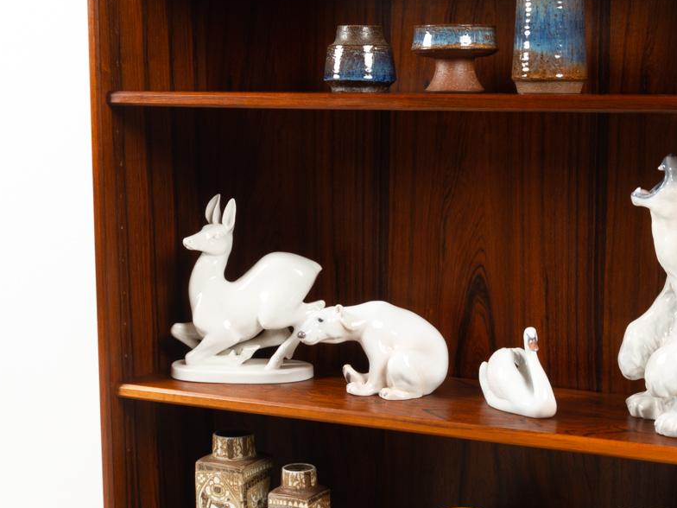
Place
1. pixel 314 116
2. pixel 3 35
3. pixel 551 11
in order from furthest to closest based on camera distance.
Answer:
pixel 3 35 > pixel 314 116 > pixel 551 11

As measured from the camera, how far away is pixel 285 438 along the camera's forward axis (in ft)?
8.24

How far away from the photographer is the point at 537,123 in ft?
7.25

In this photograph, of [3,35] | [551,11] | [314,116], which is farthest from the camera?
[3,35]

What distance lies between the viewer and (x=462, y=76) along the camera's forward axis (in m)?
2.08

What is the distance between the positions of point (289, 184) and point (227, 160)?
0.13 meters

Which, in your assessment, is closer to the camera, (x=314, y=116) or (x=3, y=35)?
(x=314, y=116)

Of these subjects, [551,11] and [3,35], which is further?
[3,35]

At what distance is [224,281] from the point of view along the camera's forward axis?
2.32 metres

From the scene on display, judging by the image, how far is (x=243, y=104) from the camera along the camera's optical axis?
6.95ft

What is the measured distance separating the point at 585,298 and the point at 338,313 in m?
0.40

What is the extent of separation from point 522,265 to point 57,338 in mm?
1101

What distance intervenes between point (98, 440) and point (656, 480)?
1223mm

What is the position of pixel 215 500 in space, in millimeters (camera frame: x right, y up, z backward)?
(-206, -415, -2290)

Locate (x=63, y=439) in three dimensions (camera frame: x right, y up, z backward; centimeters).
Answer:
(-58, -39, -288)

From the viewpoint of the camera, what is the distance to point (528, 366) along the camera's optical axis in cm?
203

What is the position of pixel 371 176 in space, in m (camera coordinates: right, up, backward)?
(0.06, 0.14, -2.37)

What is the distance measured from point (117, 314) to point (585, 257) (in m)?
0.78

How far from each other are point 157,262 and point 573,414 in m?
0.77

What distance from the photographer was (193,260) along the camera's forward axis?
7.99 ft

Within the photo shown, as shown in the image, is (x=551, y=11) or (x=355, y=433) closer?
(x=551, y=11)

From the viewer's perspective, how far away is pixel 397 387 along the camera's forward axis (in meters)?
2.17

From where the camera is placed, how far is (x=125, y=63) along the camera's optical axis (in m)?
2.26
